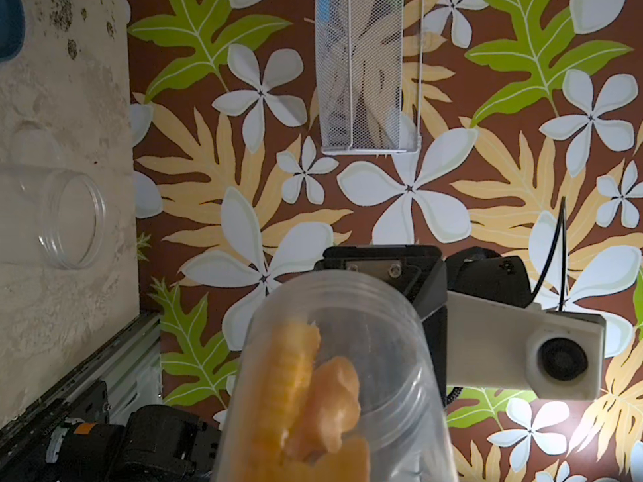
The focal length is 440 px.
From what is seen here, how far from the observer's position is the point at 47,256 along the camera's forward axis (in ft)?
0.960

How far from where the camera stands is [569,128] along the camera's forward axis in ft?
2.268

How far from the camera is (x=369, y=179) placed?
2.358 ft

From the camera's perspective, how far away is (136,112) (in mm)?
728

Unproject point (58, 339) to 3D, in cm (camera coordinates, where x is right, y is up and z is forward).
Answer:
(-28.8, -10.4, 49.0)

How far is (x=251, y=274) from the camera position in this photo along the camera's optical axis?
753mm

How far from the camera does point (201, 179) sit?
73.6cm

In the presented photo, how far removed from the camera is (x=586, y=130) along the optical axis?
0.690m

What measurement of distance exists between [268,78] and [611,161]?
543 mm

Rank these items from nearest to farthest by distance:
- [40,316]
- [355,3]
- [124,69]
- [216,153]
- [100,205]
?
[100,205]
[40,316]
[124,69]
[355,3]
[216,153]

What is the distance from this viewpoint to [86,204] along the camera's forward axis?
318 mm

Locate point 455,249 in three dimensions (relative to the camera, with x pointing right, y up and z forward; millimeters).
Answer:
(220, -16, 725)

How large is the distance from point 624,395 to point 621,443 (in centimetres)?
9.1

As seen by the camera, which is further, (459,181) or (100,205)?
(459,181)

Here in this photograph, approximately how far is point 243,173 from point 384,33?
0.289 m

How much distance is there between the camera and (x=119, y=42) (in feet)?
2.021

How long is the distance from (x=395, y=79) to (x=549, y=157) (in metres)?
0.264

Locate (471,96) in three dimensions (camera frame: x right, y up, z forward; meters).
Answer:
(0.229, 0.201, 0.693)

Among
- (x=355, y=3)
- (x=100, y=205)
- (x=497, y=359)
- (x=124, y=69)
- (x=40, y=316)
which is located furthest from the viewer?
(x=355, y=3)

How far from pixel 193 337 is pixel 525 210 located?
0.591m

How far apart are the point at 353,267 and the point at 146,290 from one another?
636 mm

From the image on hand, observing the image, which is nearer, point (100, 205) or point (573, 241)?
point (100, 205)

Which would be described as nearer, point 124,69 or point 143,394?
point 124,69
